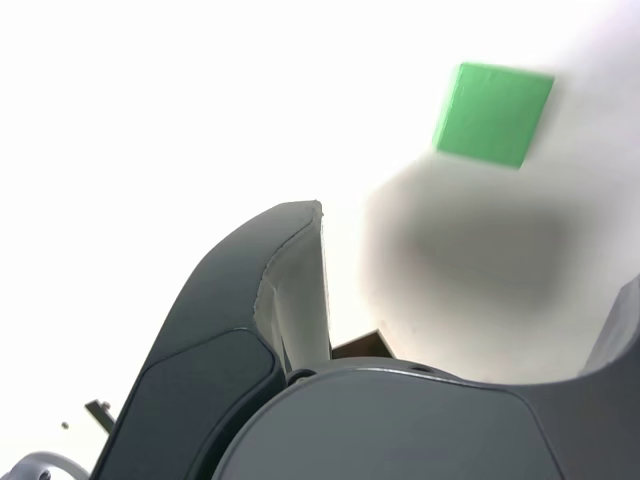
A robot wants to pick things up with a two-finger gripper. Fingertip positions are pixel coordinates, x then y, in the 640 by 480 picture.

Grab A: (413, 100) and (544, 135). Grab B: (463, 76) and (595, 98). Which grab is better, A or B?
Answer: A

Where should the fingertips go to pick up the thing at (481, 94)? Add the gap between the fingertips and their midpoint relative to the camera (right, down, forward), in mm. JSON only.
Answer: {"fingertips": [[419, 100], [542, 126]], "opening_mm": 63, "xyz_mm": [84, -66, 200]}

